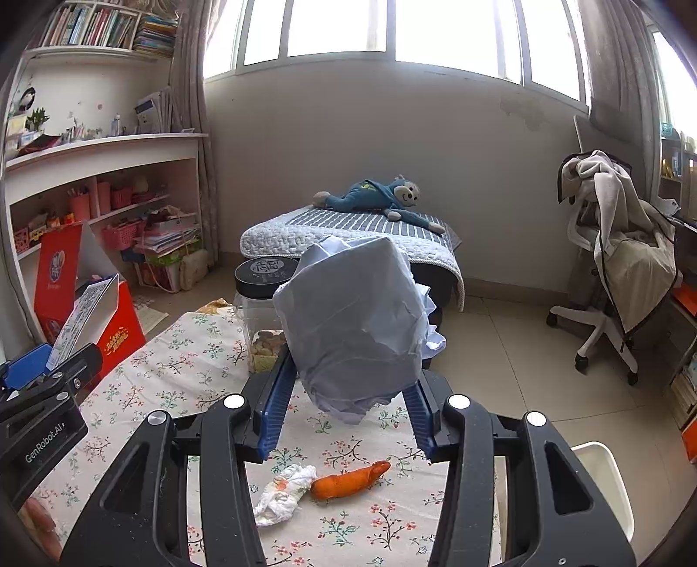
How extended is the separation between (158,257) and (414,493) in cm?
124.6

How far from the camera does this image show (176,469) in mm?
52

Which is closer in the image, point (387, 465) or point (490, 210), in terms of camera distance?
point (387, 465)

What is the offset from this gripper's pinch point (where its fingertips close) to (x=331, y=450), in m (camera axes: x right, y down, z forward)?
(-0.022, 0.162, 0.151)

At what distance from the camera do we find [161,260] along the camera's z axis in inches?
39.37

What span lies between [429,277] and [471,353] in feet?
1.44

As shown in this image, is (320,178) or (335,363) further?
(320,178)

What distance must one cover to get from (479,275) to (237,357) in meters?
1.13

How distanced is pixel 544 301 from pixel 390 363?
4.803ft

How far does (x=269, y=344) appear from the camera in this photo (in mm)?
358

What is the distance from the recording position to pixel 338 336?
0.272 feet

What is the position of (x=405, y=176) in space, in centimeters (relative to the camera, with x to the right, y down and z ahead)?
(24.2, -46.3, 106.7)

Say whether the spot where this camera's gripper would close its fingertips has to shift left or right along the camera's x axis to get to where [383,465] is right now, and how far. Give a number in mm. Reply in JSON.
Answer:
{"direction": "right", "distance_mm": 36}

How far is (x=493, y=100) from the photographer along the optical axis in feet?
2.74

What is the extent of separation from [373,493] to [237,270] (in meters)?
0.33

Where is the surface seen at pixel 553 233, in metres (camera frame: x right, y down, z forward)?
(0.993, -0.250, 1.013)

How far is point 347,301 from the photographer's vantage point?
82mm

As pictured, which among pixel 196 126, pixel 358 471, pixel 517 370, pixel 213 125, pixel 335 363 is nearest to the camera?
pixel 335 363

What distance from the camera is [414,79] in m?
0.87

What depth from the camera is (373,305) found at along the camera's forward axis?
0.08 metres

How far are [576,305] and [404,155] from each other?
1147mm

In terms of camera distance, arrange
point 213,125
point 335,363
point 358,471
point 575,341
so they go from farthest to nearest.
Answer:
point 213,125, point 575,341, point 358,471, point 335,363

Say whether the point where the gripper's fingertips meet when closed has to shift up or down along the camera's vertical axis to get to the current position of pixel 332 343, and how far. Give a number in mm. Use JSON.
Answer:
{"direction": "up", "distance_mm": 18}

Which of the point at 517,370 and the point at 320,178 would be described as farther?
the point at 320,178

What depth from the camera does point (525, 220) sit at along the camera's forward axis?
3.368ft

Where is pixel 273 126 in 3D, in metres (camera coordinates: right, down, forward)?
(-0.351, -0.736, 1.061)

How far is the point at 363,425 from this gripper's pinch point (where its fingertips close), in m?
0.24
